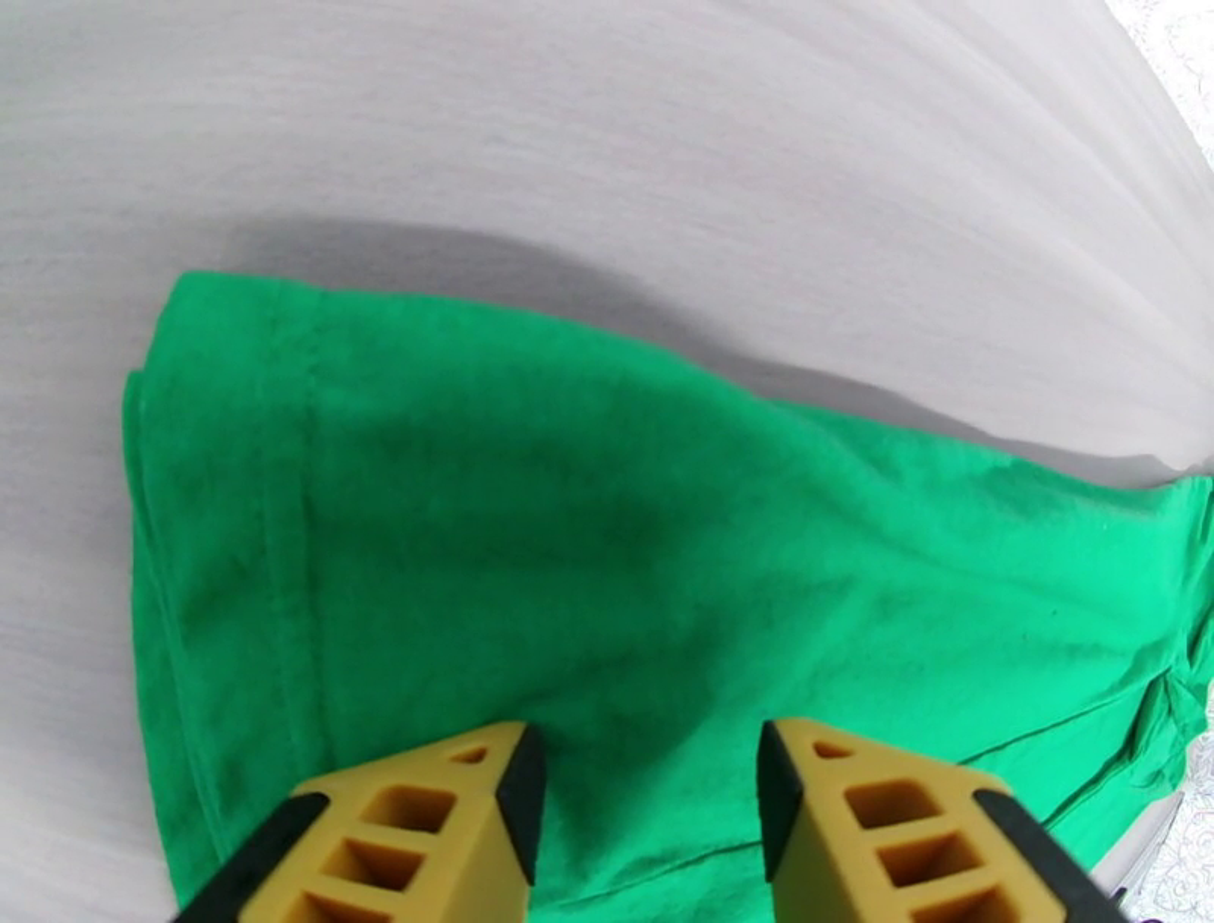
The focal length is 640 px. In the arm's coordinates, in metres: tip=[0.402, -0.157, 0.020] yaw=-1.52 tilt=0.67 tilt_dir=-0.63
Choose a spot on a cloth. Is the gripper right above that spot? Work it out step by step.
Cloth: pixel (638, 563)
Going straight down, the gripper lands at: (620, 752)
Offset right in the image: about 0.003 m
Offset up in the image: about 0.032 m
Image right, in the arm's axes = (cos(yaw), sin(yaw)) = (cos(-1.52), sin(-1.52)) = (0.051, -0.999)
Image up, in the arm's axes = (-sin(yaw), cos(yaw)) = (0.999, 0.051)
Move = offset right * image right + offset up * image up = 0.003 * (0.051, -0.999) + 0.032 * (0.999, 0.051) = (0.032, -0.001) m
Target = tip + move = (0.402, -0.157) + (0.032, -0.001) = (0.434, -0.158) m
Distance to move = sqrt(0.032^2 + (-0.001)^2) = 0.032 m
Lined up (within 0.02 m)? 0.032 >= 0.02, so no
